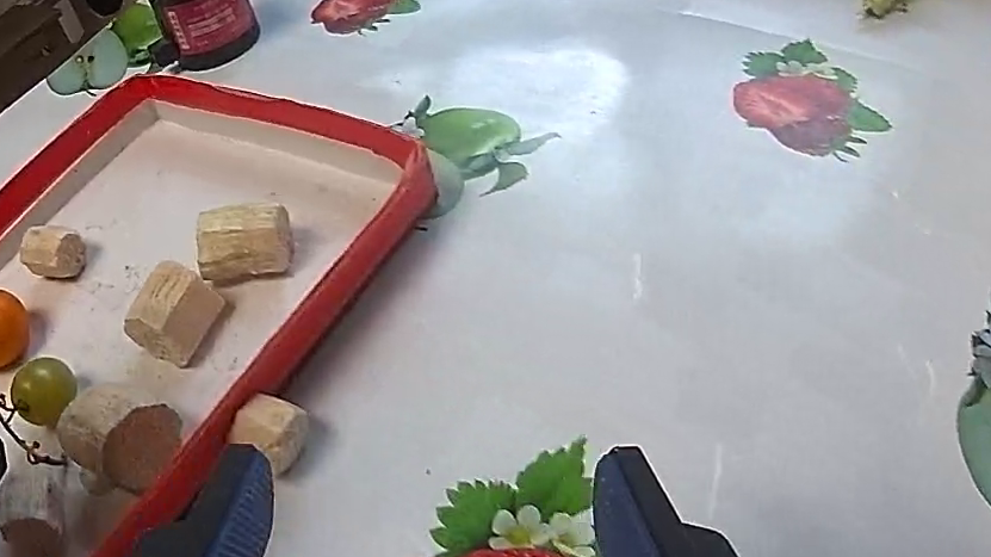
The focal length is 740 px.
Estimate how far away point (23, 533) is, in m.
0.211
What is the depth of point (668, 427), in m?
0.215
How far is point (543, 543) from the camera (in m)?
0.200
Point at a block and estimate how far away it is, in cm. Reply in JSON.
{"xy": [173, 309], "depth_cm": 25.8}
